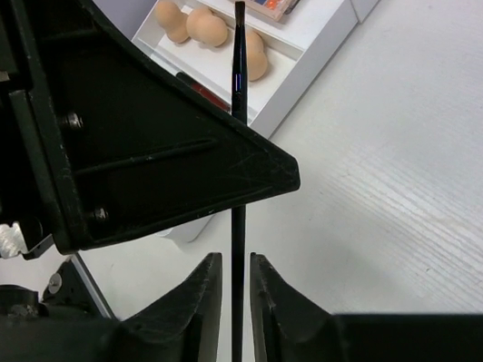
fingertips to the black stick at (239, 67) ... 0.075 m.
